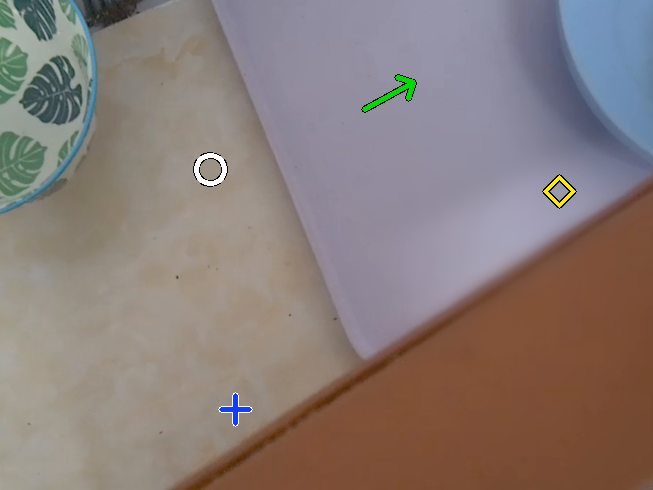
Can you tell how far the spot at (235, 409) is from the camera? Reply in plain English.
I'd say 10.0 inches.
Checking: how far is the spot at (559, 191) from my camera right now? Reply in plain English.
That's 11.4 inches.
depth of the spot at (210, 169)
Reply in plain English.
Its depth is about 11.2 inches.
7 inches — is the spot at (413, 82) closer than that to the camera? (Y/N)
N
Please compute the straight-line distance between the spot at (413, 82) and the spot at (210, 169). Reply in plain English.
5.0 inches or so.
